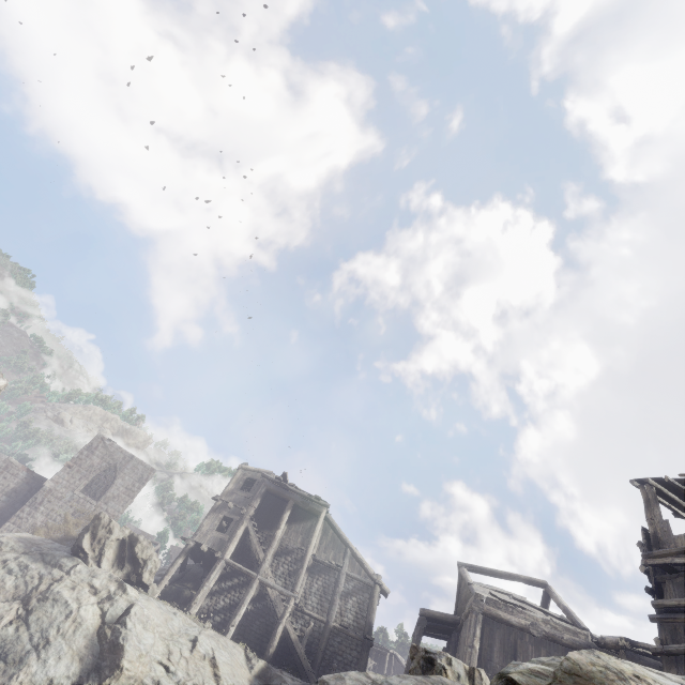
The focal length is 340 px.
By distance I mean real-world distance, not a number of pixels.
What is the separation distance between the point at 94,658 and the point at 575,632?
19.9 meters

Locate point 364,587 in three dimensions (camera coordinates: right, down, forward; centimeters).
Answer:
(145, 1620, 2269)

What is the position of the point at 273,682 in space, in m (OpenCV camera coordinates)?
(-3.22, 15.88, 16.00)

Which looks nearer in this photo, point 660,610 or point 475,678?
point 475,678

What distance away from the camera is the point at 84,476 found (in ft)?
92.4

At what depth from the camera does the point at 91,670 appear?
485 inches

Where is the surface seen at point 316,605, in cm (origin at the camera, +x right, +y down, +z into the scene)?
(-165, 1649, 2150)

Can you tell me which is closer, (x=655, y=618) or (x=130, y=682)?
(x=655, y=618)

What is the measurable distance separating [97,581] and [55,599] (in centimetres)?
145

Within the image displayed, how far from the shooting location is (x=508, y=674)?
2064 mm

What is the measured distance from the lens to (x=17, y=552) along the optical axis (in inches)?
629

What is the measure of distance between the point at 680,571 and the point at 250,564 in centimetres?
2160

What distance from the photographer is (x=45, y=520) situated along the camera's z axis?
25.7m

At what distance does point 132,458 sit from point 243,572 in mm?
16889

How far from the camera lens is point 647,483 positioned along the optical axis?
504 inches

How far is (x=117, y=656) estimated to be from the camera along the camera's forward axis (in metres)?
12.4

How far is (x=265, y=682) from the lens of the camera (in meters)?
16.2

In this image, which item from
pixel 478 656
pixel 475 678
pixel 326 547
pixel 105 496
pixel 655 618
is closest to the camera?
pixel 475 678

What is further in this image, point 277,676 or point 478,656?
point 277,676

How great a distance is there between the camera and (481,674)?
622 cm

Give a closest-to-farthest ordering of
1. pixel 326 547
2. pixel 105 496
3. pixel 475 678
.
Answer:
pixel 475 678 → pixel 326 547 → pixel 105 496

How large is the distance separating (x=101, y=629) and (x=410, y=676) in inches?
575

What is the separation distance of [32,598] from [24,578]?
4.67ft
